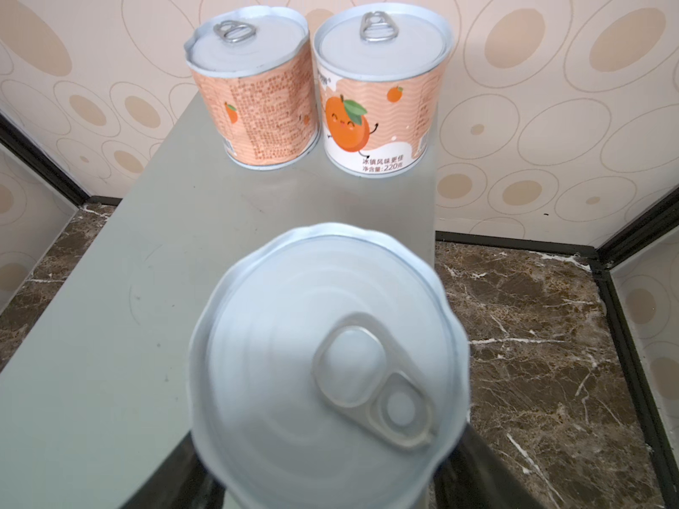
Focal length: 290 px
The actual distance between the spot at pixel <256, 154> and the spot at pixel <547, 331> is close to 52.8 centimetres.
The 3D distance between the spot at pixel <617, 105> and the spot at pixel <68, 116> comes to 87.9 centimetres.
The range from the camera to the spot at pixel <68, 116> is 52.0 centimetres.
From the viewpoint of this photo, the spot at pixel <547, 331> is 48.4 centimetres away.
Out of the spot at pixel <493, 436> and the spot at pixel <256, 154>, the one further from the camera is the spot at pixel <493, 436>.
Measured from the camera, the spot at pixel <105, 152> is 58.5 centimetres away.
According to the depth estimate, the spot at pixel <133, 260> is 16.9 centimetres from the camera.
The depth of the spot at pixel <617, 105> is 37.1 centimetres.
